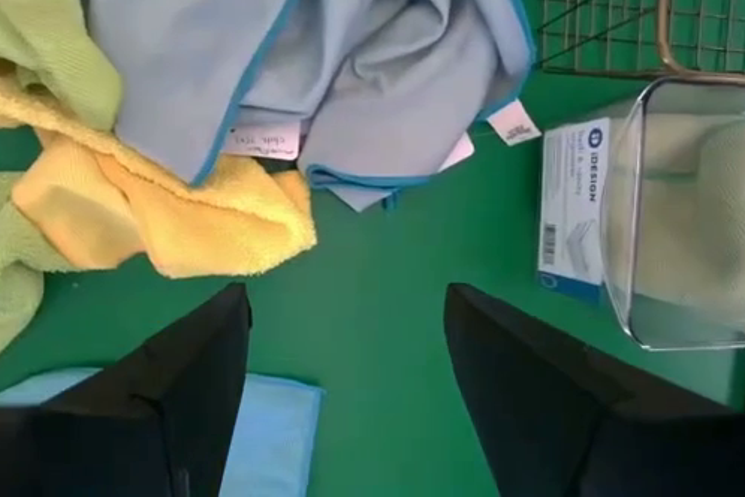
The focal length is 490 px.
- the yellow towel at pixel (165, 204) side relative to gripper (left/right): Left.
- the blue-grey towel at pixel (322, 62) depth estimate: 28.1 cm.
- the blue-grey towel at pixel (322, 62) up/down offset (gripper frame): Up by 4.8 cm.
- the yellow towel at pixel (165, 204) forward separation from the gripper tips along the gripper's axis: 17.4 cm.
